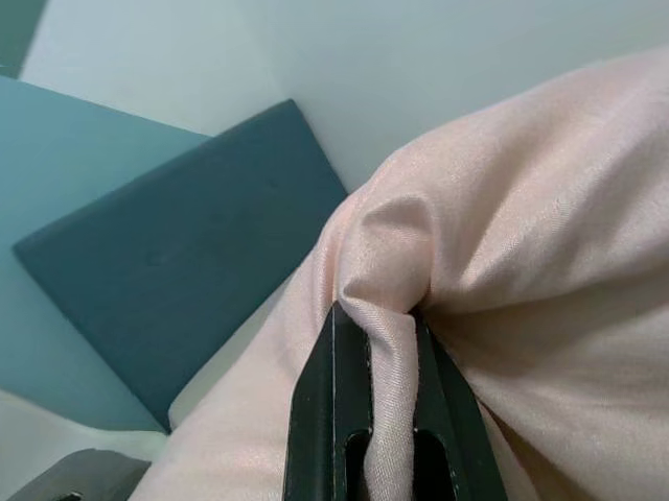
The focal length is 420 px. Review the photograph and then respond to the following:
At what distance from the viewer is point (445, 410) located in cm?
6.6

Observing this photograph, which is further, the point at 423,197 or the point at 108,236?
the point at 108,236

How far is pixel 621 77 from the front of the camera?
0.085m

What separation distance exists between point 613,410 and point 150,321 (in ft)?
3.068

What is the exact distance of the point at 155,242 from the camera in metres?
0.905

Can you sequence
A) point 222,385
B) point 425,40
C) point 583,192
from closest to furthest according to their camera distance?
point 583,192 → point 222,385 → point 425,40

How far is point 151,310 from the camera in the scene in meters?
0.895

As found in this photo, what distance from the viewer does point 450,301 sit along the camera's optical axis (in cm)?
8.4

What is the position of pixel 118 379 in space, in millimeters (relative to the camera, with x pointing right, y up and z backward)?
(-464, -288, -906)

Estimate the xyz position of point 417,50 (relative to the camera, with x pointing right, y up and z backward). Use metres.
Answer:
(0.166, 0.393, -0.849)

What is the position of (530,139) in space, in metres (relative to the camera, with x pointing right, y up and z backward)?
(0.040, 0.022, -0.086)

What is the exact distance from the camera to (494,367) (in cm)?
9.0

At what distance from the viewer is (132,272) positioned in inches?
34.66

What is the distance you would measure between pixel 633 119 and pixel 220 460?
0.377 feet

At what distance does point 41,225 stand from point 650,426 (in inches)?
41.28

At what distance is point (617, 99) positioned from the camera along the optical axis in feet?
0.266

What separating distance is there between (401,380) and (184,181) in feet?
3.107

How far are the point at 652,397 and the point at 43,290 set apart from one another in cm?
97.0

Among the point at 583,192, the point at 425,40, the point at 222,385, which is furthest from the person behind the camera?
the point at 425,40

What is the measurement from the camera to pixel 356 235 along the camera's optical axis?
0.274 feet

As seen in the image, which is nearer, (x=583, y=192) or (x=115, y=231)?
(x=583, y=192)

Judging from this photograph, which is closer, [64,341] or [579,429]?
[579,429]
